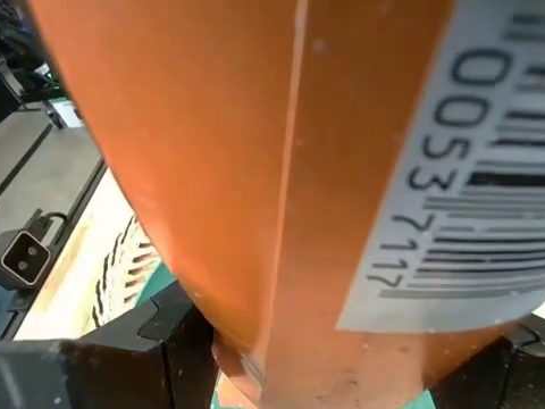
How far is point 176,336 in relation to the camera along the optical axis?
6.5cm

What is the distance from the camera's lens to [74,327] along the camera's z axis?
13.37 inches

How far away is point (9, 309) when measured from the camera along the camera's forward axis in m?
0.369

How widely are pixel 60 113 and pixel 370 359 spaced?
303.0 cm

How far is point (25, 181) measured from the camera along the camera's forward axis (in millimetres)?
2324

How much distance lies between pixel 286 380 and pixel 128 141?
5.0 centimetres

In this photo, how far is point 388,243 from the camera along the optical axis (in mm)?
45

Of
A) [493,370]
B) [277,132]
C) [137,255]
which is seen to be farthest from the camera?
[137,255]

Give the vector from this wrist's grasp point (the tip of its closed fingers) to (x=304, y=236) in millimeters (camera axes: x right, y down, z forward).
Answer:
(-9, -15, -64)

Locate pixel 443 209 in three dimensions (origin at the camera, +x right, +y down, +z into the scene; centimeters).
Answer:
(2.0, 0.1, 4.2)

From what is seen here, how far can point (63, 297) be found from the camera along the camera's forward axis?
369 millimetres

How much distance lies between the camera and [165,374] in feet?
0.204

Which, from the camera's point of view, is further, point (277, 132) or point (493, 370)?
point (493, 370)

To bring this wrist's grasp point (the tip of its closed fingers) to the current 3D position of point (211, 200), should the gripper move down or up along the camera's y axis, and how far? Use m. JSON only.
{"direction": "up", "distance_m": 0.019}

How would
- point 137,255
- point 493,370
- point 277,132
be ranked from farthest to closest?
1. point 137,255
2. point 493,370
3. point 277,132

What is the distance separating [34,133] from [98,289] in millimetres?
2962

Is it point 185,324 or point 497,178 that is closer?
point 497,178

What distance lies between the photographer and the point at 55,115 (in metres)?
2.684

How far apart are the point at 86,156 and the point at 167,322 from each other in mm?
2622

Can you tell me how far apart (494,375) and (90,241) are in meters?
0.432

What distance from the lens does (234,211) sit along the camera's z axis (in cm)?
4.6

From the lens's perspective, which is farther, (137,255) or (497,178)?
(137,255)

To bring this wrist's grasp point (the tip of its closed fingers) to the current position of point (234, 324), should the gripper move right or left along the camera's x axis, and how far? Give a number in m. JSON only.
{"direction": "left", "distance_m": 0.020}

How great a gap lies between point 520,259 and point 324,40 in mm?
38

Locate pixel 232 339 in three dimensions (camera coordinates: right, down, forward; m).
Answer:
(-0.008, 0.025, 0.069)

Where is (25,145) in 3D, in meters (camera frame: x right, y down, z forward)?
(-1.770, -0.419, 2.668)

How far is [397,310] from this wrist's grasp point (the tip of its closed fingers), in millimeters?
57
